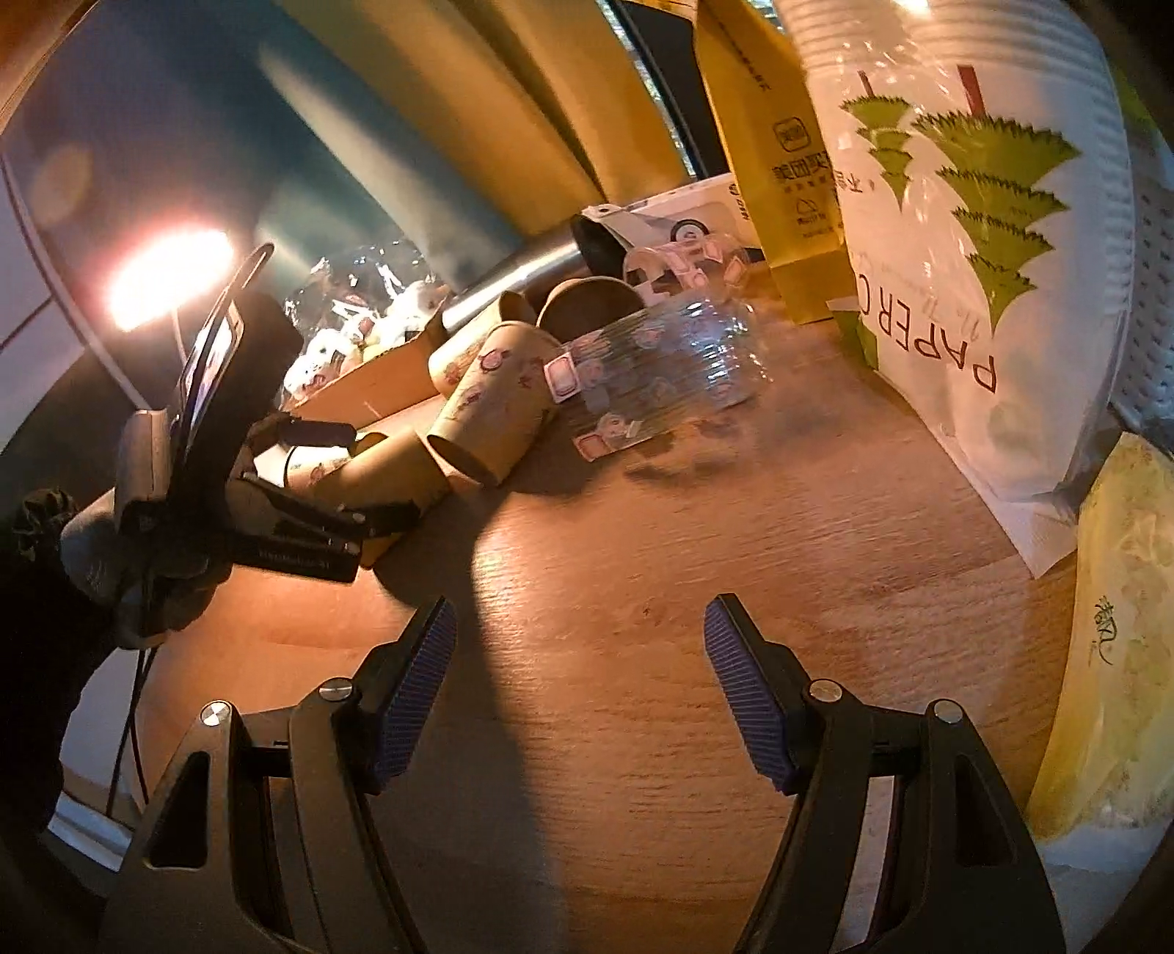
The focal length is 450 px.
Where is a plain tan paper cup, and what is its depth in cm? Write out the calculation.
Position in the image: (499, 405)
Endpoints: (460, 470), (546, 333)
Size in pixels = sqrt((546 - 460)**2 + (470 - 333)**2) = 162 px
Real size ~ 9.6 cm
Distance from the camera = focal length * real size / size in pixels = 450 * 9.6 / 162 = 26.7 cm
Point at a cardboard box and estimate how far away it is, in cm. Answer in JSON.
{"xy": [389, 382], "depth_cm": 42.0}
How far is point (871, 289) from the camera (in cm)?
15.2
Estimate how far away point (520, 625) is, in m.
0.196
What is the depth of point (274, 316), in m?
0.138
